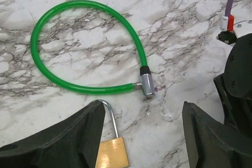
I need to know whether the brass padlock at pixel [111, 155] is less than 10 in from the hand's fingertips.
Yes.

